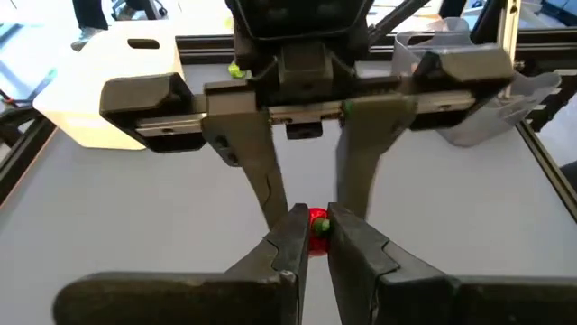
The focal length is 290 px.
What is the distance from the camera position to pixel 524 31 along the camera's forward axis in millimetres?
542

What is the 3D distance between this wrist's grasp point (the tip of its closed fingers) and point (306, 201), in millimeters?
257

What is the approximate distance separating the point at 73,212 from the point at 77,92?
18.0 centimetres

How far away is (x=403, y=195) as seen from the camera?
0.366 m

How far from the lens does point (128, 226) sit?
1.152ft

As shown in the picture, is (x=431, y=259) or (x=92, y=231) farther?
(x=92, y=231)

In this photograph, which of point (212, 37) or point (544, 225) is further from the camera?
point (212, 37)

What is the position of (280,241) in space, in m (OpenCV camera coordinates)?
(-0.003, 0.019, 0.073)

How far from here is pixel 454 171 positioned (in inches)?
15.17

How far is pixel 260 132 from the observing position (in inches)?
5.25

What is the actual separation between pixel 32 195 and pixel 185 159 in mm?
202

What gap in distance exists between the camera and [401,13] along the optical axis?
1.580 ft

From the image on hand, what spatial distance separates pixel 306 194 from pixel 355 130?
24.2 cm

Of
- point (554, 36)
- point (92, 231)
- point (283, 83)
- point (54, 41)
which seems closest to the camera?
point (283, 83)

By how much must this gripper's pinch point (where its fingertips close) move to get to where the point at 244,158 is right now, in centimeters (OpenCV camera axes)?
(-3.3, -2.3, 3.3)

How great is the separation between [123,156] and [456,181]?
1.504ft

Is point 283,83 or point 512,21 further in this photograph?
point 512,21

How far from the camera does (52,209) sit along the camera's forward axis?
36.8 centimetres

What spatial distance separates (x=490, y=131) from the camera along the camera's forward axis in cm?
39.7

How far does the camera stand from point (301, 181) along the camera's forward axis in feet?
1.257

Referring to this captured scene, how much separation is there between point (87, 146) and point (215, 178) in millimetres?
205

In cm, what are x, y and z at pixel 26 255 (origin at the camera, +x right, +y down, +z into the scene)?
(-30.4, 10.3, 33.2)

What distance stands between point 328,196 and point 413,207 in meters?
0.104

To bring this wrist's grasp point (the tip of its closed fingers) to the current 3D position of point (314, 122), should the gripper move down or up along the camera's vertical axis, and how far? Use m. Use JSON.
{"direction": "up", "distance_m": 0.041}

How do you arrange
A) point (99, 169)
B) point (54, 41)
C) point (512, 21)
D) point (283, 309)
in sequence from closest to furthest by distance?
point (283, 309)
point (99, 169)
point (512, 21)
point (54, 41)

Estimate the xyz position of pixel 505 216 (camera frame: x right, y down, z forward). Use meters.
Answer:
(0.256, 0.060, 0.346)

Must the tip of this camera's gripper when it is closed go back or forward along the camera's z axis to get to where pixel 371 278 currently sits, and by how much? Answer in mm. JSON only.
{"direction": "back", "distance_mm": 50}
